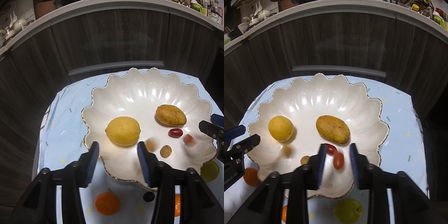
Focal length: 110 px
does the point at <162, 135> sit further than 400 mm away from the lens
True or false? False
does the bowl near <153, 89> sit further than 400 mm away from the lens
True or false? False
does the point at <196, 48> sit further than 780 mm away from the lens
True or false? False
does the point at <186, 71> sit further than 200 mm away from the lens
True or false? True
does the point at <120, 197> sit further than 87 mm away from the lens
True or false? True
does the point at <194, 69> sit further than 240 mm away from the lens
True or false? True
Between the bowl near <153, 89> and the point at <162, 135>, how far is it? 126 mm
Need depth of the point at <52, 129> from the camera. 251 mm
